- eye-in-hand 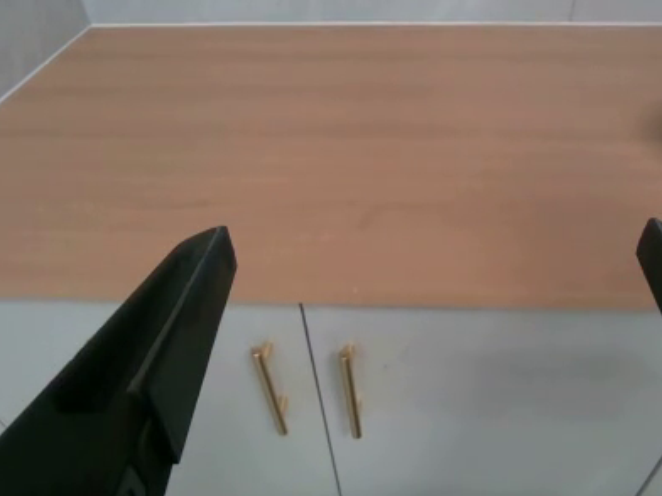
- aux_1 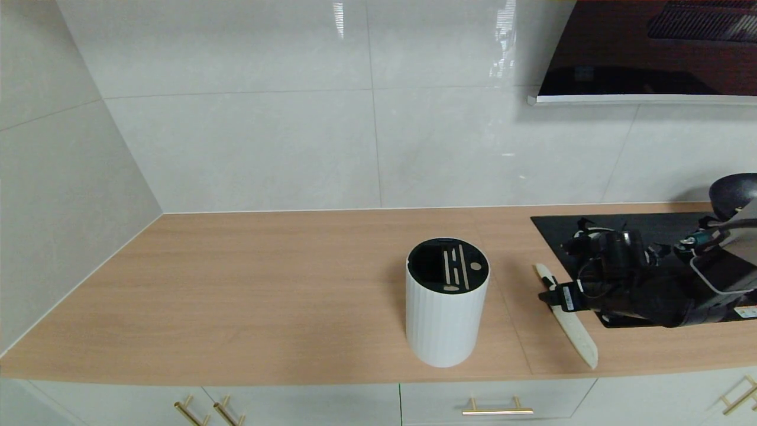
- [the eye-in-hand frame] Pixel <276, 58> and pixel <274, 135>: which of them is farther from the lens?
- pixel <276, 58>
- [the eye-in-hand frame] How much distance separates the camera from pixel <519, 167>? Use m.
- 0.555 m
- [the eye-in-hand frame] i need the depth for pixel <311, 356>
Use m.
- 0.532 m
